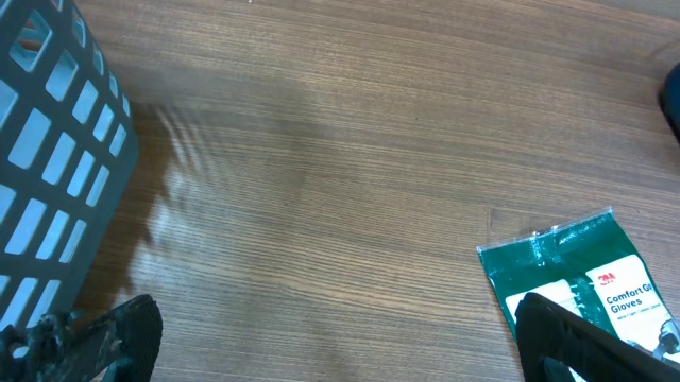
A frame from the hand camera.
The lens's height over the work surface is 273 mm.
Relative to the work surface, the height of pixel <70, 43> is 125 mm.
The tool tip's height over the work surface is 172 mm.
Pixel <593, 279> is 16 mm above the work surface.
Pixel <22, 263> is 89 mm above the work surface.
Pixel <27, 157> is 118 mm above the work surface.
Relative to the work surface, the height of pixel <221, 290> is 0 mm.
